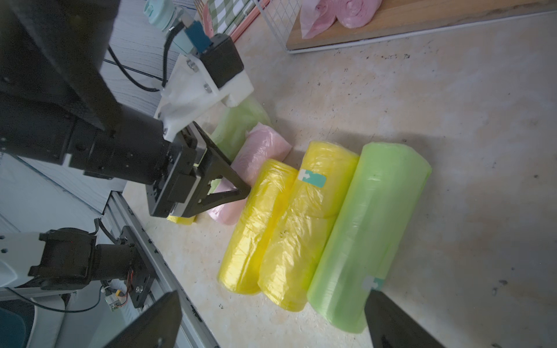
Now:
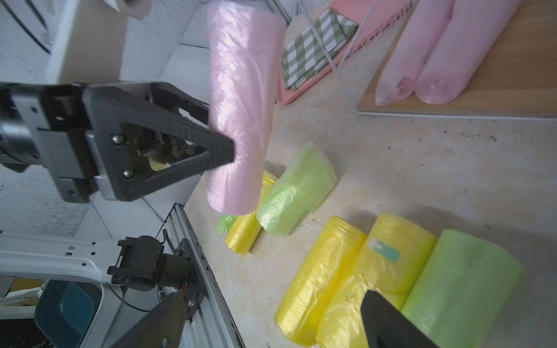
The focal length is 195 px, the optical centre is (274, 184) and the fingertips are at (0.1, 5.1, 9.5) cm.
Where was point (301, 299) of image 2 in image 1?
[240, 248]
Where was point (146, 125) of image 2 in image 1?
out of view
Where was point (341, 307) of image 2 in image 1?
[276, 244]
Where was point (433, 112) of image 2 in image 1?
[356, 37]
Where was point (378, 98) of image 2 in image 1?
[303, 29]
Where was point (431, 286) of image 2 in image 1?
[354, 201]
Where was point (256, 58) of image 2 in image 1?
out of view
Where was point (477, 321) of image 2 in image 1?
[392, 221]
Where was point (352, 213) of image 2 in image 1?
[288, 156]
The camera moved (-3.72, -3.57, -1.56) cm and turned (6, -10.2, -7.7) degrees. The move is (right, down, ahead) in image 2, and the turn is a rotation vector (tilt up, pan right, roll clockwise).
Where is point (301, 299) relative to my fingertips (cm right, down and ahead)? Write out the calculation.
Match in image 1: (240, 248)
Lens distortion: small
Corrected for the turn = (240, 248) rotated by (-6, 10.2, 7.7) degrees = (265, 267)
Shift in x = 265 - 301 = -36 px
Pixels from centre = 265 - 274 = -9 px
Depth = (focal length * move right - pixels from centre * move ahead) / shift = (195 * (-3.72) - (-9) * (-1.56)) / (-36) = (-725.4 - 14.04) / (-36) = -739.44 / (-36) = 20.5 cm
Right of the camera ~ 2.8 cm
Down from the camera ~ 11.2 cm
From the fingertips = (right, down, depth) - fingertips = (2.8, 11.2, 20.5) - (0.1, 5.1, 9.5) = (2.7, 6.1, 11.0) cm
Between the fingers? no
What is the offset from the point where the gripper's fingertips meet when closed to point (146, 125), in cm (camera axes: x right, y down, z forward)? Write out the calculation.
Match in image 1: out of view, so can't triangulate
Depth ~ 11.3 cm
Right of the camera ~ -7.4 cm
Down from the camera ~ -3.2 cm
From the fingertips = (right, down, depth) - fingertips = (-7.4, -3.2, 11.3) - (0.1, 5.1, 9.5) = (-7.5, -8.3, 1.8) cm
Between the fingers? no
